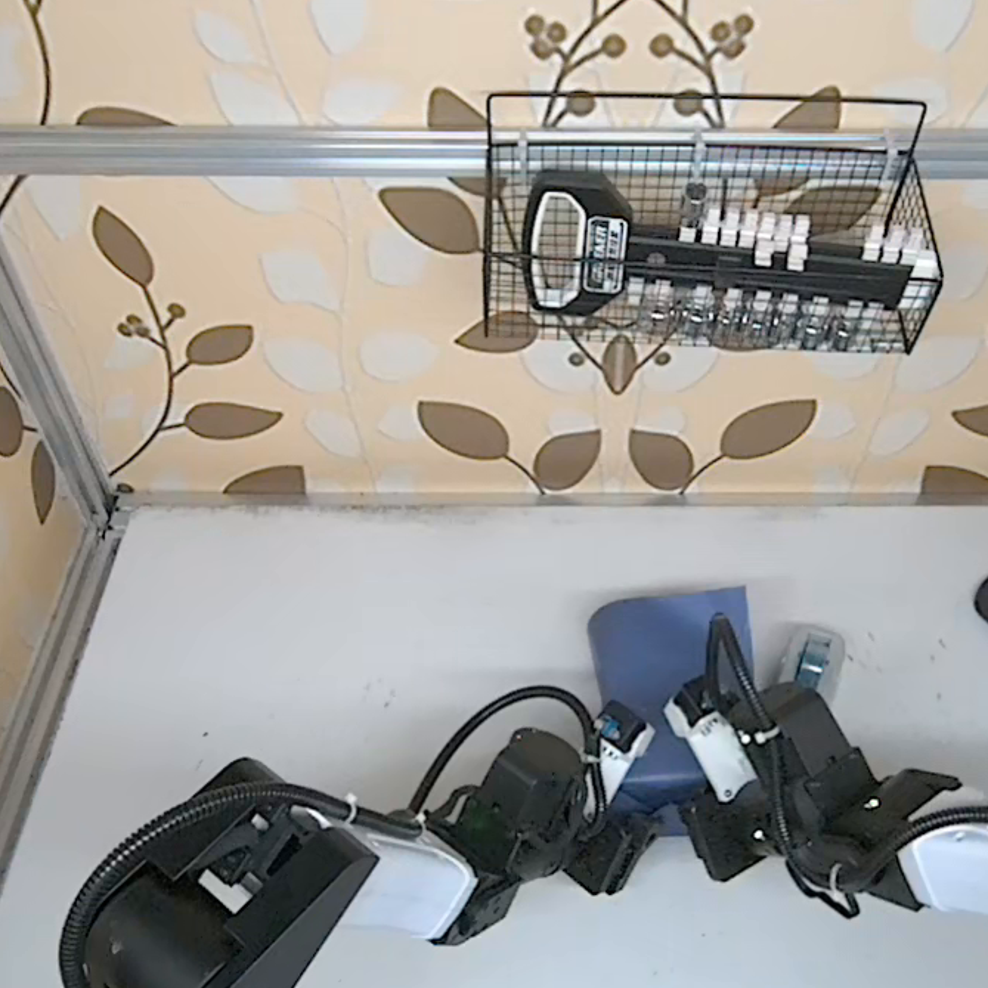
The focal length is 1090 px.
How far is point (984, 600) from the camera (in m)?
1.127
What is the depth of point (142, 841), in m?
0.478
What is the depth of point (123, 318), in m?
1.089
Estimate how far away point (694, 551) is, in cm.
123.4
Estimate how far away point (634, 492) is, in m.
1.256
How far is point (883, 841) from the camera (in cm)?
64.4
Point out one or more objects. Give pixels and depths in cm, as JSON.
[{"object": "black socket set rail", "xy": [585, 247], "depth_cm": 85.1}]
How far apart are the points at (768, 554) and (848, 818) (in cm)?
58.8
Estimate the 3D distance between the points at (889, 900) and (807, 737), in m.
0.113
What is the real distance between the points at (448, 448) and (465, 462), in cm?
2.9
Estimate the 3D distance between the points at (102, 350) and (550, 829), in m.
0.709
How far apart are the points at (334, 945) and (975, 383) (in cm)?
90.3
